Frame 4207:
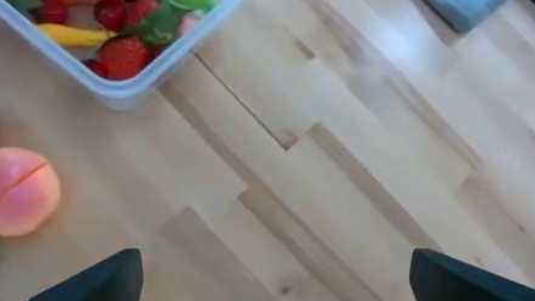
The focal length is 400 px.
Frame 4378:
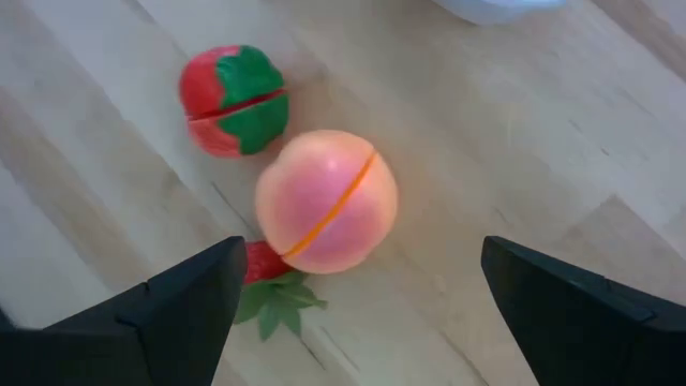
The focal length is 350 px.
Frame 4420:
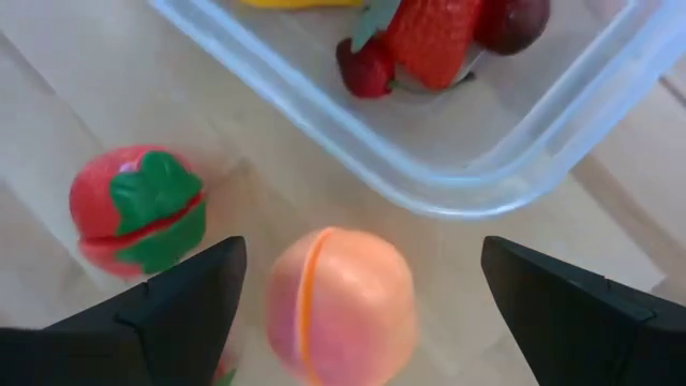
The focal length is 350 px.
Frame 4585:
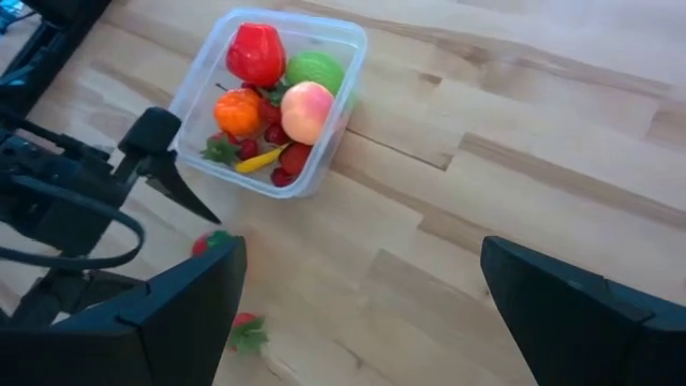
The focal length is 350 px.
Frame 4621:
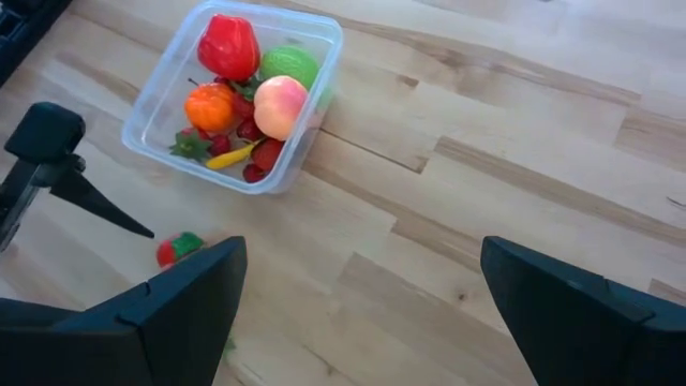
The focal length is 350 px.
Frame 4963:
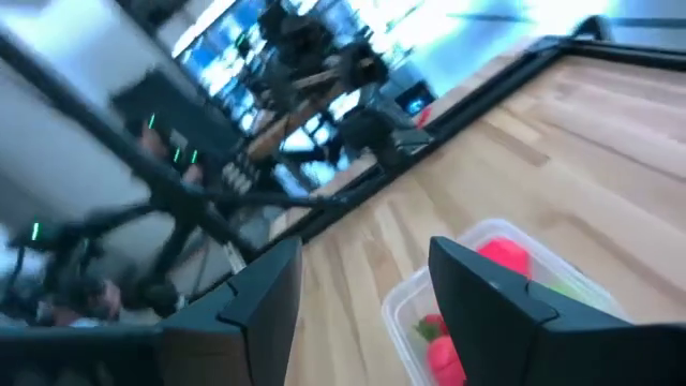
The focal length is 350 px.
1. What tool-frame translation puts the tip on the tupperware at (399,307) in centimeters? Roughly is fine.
Right by 5 centimetres; down by 20 centimetres; forward by 23 centimetres.
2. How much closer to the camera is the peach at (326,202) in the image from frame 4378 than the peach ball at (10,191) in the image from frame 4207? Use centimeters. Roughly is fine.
11 centimetres.
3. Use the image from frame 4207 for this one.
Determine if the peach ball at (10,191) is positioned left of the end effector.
Yes.
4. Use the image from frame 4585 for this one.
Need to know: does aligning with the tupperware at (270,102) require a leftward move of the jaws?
Yes.
